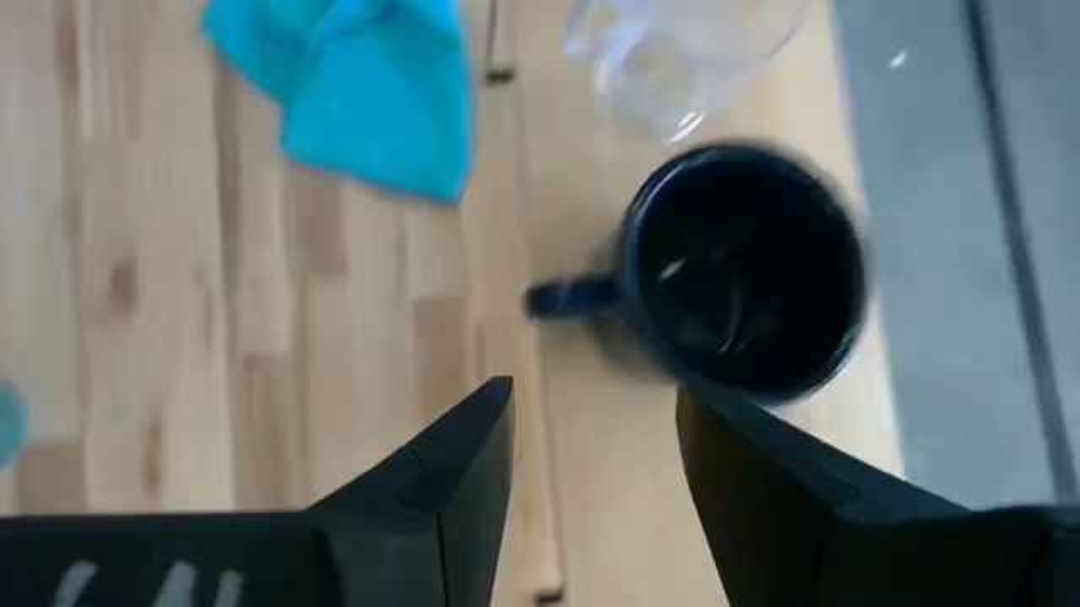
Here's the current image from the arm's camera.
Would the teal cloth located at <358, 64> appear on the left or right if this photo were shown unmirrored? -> Left.
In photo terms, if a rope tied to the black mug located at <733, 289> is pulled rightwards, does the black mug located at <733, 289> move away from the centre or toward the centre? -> Away from the centre.
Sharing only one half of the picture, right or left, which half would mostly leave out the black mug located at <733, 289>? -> Left.
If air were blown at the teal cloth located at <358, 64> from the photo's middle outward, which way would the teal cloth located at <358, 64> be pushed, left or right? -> Left.
